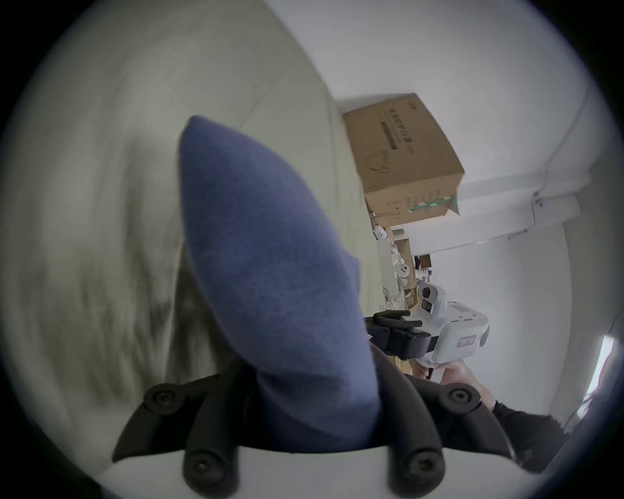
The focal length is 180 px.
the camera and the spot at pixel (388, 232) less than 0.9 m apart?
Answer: no
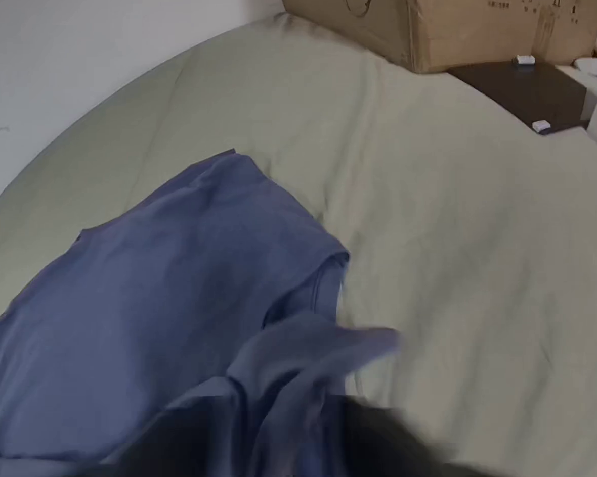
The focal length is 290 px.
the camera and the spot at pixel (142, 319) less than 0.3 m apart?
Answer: yes
